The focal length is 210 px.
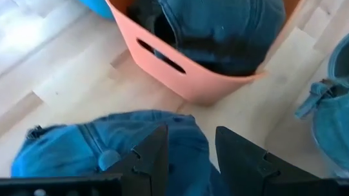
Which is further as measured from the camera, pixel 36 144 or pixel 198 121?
pixel 198 121

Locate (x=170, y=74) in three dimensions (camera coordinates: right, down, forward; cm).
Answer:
(-0.5, -2.8, 25.2)

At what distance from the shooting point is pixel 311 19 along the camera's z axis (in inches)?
15.55

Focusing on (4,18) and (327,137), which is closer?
(327,137)

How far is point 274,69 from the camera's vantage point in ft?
1.13

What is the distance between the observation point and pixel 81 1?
33.3 centimetres

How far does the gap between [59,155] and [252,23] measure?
0.20 metres

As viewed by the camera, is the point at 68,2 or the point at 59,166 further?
the point at 68,2

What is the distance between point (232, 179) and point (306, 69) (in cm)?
34.5

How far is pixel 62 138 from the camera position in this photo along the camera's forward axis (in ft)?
0.62

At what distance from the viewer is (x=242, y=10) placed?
0.18 meters

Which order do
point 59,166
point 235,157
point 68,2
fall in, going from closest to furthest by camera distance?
point 235,157, point 59,166, point 68,2

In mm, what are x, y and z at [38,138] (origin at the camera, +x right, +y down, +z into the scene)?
(-144, 43, 219)

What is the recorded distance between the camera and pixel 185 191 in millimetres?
205

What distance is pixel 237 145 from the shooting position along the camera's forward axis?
82 mm

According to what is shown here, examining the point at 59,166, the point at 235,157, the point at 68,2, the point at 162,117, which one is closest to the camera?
the point at 235,157

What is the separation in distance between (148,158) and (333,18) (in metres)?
0.49

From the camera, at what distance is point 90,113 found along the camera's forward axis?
0.912ft

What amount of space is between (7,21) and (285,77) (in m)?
0.44

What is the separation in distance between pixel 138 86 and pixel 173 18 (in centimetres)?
13.6

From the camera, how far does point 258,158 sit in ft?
0.23

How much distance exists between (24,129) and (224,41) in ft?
0.86

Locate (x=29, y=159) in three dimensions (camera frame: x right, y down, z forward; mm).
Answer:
(-126, 54, 181)
